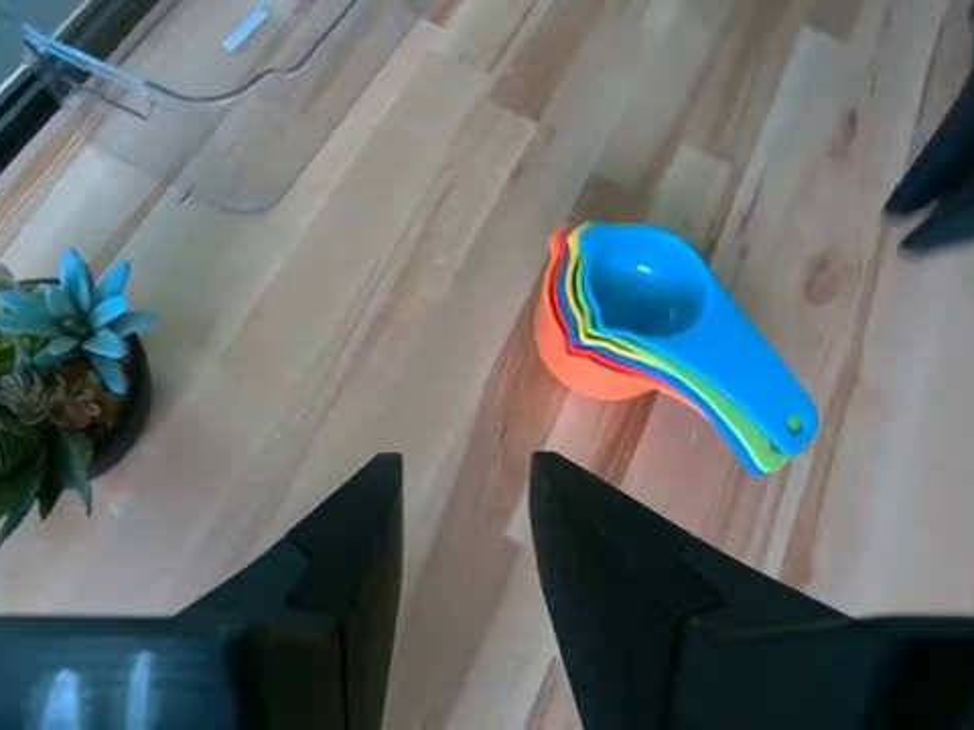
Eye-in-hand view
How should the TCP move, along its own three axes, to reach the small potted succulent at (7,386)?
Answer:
The gripper should go 16.1 centimetres left, 3.2 centimetres down and 12.8 centimetres forward.
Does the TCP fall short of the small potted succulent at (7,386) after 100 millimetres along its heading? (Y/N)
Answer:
Y
